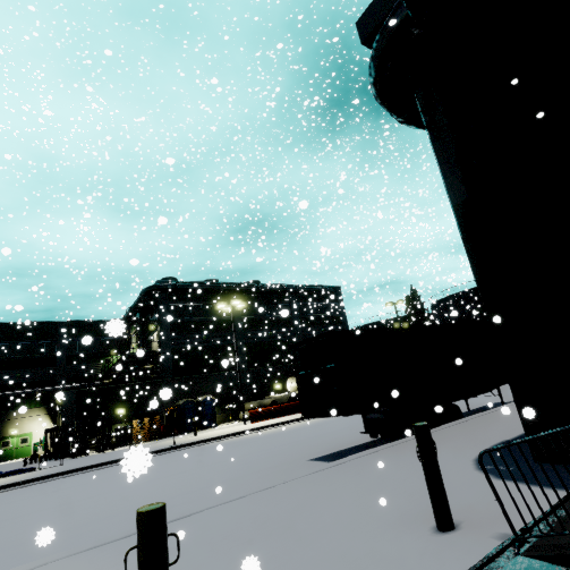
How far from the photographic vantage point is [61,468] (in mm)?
20080

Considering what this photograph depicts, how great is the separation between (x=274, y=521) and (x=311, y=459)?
624 cm

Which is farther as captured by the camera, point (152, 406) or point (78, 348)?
point (78, 348)

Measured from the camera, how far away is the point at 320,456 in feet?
38.5

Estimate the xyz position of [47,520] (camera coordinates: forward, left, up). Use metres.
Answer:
(9.75, 6.12, -6.11)

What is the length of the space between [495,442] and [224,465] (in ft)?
30.2

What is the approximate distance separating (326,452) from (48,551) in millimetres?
7710

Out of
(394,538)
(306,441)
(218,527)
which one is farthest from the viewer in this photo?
(306,441)

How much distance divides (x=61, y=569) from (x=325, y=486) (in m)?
4.27

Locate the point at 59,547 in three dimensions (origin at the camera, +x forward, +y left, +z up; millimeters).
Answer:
(7254, 4318, -5070)

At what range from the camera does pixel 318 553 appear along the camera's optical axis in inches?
166

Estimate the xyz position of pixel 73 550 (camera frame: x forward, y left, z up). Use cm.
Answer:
(593, 332, -419)

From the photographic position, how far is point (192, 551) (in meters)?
5.03

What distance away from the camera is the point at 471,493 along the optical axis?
520 cm

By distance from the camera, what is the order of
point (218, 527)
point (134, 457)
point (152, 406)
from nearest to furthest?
point (134, 457)
point (152, 406)
point (218, 527)

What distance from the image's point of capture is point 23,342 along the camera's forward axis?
4396cm

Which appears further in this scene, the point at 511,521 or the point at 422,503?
the point at 422,503

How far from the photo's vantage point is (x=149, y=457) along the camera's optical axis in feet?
7.42

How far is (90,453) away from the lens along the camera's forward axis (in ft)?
97.4

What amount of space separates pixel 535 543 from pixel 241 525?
3.96 metres

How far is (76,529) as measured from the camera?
8.33 meters

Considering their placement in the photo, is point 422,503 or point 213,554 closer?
point 213,554

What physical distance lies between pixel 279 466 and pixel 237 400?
28440 mm
